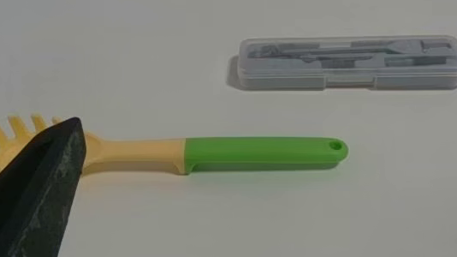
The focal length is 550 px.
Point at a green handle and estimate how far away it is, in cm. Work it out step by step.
Location: (216, 152)
Endpoints: (184, 155), (347, 149)
Apparent size = √((347 − 184)² + (155 − 149)²) = 163 px
Real size ≈ 7.6 cm
Depth = focal length × real size / apparent size = 550 × 7.6 / 163 = 25.6 cm
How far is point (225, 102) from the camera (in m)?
0.315
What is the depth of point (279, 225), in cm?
24.4
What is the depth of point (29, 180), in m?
0.098
